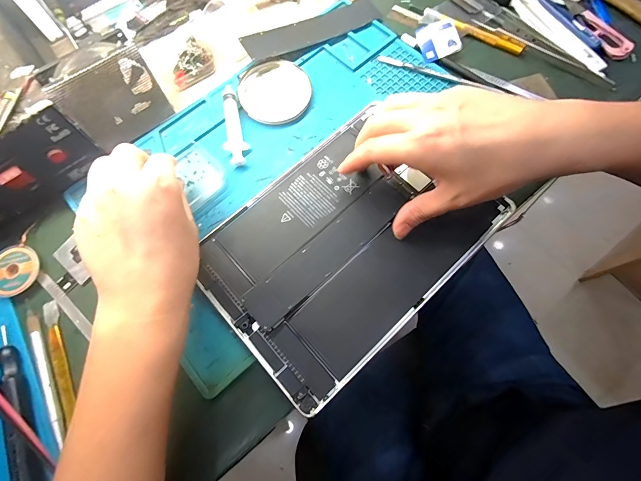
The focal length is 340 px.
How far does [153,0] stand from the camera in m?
0.418

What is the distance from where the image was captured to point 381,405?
0.457m

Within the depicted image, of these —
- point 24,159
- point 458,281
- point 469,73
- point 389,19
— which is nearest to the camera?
point 24,159

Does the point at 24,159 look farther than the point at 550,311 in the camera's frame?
No

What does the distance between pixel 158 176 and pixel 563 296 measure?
113.8 cm

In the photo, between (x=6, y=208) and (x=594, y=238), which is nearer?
(x=6, y=208)

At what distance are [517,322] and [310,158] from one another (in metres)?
0.438

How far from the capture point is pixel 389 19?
0.389m

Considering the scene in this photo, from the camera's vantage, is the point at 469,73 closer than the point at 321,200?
No

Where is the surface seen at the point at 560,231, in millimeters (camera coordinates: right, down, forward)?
(716, -28, 1002)

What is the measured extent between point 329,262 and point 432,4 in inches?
13.09

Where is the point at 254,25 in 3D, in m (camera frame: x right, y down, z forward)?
(-0.080, -0.261, 0.408)

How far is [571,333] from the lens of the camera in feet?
3.108

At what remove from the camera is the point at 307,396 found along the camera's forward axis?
9.85 inches

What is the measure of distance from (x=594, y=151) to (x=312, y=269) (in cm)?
20.8

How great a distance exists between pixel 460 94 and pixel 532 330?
459 mm

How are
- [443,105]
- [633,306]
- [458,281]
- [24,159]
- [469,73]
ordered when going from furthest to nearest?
[633,306] > [458,281] > [469,73] > [24,159] > [443,105]

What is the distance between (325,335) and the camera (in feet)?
0.884

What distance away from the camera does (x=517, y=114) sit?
0.215 m

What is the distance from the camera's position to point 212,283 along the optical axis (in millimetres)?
285

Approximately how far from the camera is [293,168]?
1.063 feet

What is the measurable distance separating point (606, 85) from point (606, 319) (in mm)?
887

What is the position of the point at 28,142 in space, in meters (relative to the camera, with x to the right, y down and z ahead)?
(-0.234, -0.078, 0.268)
